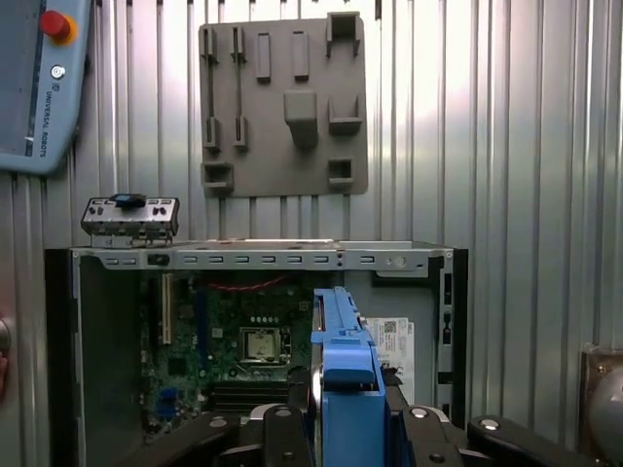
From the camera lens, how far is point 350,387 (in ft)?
0.434

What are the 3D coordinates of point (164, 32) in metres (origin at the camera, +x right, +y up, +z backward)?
(-0.187, 0.261, -0.484)

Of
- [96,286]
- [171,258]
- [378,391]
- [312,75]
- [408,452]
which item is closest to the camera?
[408,452]

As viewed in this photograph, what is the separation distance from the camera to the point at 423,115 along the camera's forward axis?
47.8 cm

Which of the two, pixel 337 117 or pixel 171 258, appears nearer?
pixel 171 258

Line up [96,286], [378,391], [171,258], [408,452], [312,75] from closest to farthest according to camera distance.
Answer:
[408,452]
[378,391]
[171,258]
[96,286]
[312,75]

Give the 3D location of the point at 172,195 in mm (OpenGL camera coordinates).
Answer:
(-179, 56, -496)

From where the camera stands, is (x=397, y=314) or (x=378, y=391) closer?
(x=378, y=391)

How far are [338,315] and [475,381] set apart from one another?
0.378 metres

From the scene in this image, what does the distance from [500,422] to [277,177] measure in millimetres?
409

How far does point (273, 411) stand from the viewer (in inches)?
4.36

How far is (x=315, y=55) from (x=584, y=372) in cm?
51.8

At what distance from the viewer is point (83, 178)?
1.641ft

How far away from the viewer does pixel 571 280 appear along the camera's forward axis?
47.7cm

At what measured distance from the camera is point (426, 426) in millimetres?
102

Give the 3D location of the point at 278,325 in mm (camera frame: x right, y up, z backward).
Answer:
(-41, -109, -481)

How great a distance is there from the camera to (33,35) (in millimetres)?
457

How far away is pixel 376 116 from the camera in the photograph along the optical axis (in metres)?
0.481

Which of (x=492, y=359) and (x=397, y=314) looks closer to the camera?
(x=397, y=314)

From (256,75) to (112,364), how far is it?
369 mm

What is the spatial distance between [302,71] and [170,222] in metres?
0.245

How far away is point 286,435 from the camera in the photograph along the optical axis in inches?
3.86

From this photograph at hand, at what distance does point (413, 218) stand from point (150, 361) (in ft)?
1.250
